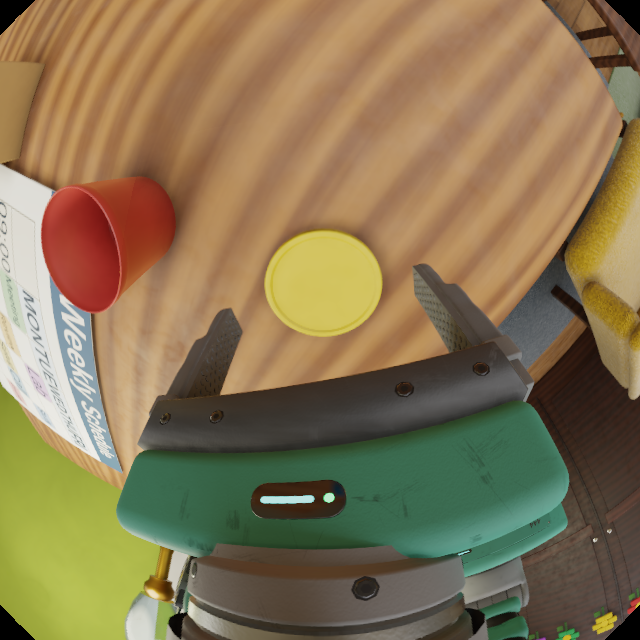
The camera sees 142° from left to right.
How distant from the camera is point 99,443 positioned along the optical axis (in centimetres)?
45.4

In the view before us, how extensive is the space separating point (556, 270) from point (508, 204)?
134.4 centimetres

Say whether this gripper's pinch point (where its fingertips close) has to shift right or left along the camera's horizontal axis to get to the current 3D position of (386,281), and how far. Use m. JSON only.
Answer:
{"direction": "right", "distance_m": 0.060}

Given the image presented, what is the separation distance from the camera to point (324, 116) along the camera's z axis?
0.152 m

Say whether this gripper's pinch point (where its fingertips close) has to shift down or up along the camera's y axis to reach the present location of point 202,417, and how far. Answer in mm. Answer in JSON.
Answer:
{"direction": "down", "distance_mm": 40}

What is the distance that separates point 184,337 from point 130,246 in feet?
0.499

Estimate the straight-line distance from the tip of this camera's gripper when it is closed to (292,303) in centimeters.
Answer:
8.6

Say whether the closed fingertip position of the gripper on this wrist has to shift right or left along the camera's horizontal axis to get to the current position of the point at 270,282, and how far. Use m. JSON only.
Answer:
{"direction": "left", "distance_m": 0.044}

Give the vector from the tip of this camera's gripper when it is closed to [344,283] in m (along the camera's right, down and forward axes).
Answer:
(0.020, -0.020, 0.071)

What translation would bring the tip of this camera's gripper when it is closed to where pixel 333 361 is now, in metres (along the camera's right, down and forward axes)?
(0.014, 0.058, 0.131)

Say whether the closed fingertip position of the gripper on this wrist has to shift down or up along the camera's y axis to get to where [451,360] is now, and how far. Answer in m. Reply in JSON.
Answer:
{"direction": "down", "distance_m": 0.022}

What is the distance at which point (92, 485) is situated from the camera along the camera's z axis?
3.284 ft

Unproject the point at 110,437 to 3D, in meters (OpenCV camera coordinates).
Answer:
(-0.491, 0.276, 0.419)

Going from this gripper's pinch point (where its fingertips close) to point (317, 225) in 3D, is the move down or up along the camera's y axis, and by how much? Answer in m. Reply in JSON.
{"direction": "up", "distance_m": 0.066}

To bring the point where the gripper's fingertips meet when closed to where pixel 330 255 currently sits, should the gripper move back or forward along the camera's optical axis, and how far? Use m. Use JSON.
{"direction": "forward", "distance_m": 0.057}

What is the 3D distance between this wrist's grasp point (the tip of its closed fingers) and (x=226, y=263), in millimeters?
116

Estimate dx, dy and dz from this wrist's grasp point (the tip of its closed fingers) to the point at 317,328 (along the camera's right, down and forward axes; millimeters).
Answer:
(-4, 20, 97)

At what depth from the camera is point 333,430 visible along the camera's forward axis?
0.054 m

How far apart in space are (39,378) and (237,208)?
2.069 feet

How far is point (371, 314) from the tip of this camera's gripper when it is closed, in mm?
109
